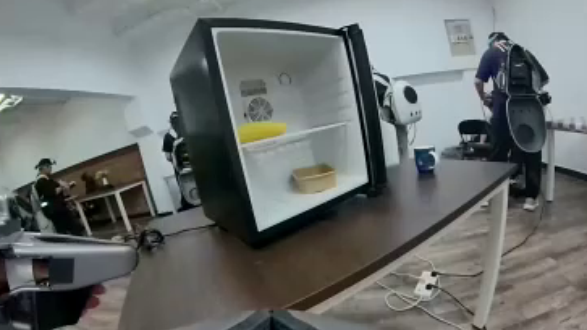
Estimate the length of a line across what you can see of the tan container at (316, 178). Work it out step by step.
True size ≈ 12.0 cm
Edge pixels: (293, 183), (336, 174)
Size in the image = sqrt((336 - 293)^2 + (183 - 174)^2) = 44 px
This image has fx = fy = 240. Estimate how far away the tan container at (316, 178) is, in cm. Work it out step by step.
Depth = focal length * true size / size in the image = 240 * 12.0 / 44 = 65.5 cm
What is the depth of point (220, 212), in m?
0.63
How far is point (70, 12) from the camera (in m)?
2.22
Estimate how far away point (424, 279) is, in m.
1.27
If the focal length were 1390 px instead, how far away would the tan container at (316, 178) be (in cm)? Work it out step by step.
Depth = focal length * true size / size in the image = 1390 * 12.0 / 44 = 379.1 cm
